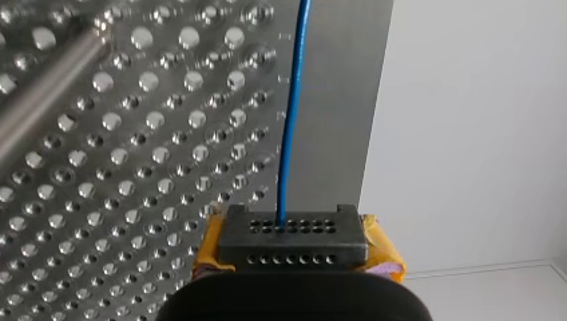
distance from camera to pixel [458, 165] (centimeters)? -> 109.2 cm.
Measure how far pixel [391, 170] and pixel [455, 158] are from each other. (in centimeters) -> 17.5 cm.
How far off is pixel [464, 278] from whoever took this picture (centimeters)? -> 129.8 cm.
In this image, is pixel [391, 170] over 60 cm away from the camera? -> Yes.
